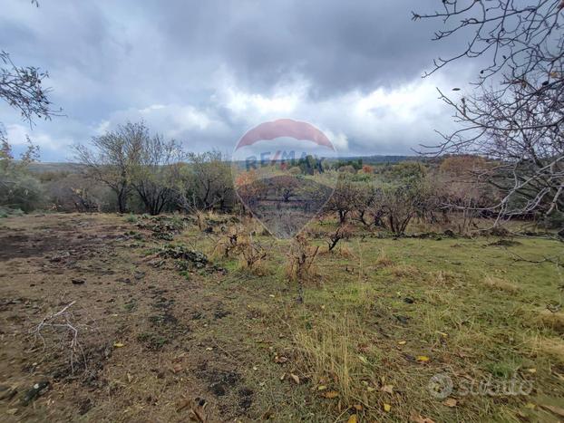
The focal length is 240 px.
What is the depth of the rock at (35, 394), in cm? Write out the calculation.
Endpoints: (21, 403), (49, 381)
Actual span ≈ 23.8 cm
Apparent span = √((49 − 21)² + (403 − 381)²) = 36 px
Distance from the camera = focal length × actual span / apparent span = 240 × 23.8 / 36 = 158.7 cm
